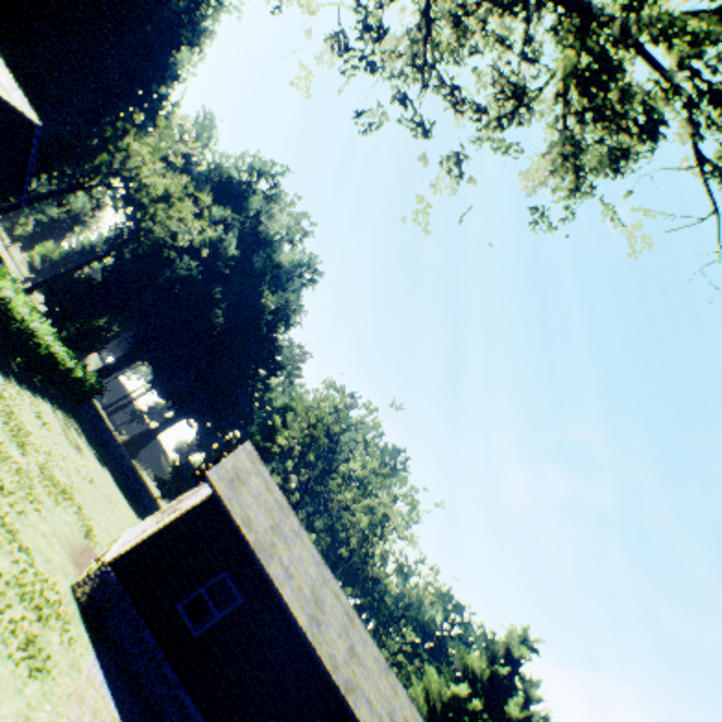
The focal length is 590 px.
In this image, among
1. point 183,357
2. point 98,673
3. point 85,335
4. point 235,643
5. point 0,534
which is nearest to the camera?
point 0,534

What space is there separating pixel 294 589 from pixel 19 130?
23.3m

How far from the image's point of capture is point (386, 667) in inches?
891

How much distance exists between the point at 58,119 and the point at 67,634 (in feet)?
225

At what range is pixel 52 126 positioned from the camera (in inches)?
2743

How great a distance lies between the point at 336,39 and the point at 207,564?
15433 mm

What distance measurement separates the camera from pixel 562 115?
1598 centimetres

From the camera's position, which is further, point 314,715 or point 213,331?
point 213,331

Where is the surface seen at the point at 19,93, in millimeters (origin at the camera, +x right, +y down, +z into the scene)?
(-15018, -11768, 25295)

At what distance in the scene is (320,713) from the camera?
17318mm

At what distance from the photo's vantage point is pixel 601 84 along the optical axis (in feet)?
38.3

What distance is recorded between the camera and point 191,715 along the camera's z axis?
53.8 feet

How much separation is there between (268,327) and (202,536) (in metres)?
60.3

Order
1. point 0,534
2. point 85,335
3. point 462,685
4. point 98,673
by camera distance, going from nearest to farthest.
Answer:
point 0,534, point 98,673, point 85,335, point 462,685

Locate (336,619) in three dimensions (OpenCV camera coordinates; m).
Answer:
(-0.83, 8.61, 20.01)

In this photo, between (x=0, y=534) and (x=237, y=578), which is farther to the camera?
(x=237, y=578)

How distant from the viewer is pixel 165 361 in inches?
2457

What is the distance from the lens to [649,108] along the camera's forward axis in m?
13.6

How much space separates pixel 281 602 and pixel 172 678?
3518 mm

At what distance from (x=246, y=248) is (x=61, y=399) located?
39980 millimetres

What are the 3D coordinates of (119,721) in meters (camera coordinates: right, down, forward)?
(-5.47, 8.09, 13.46)

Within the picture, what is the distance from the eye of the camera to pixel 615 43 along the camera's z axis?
10.8 meters
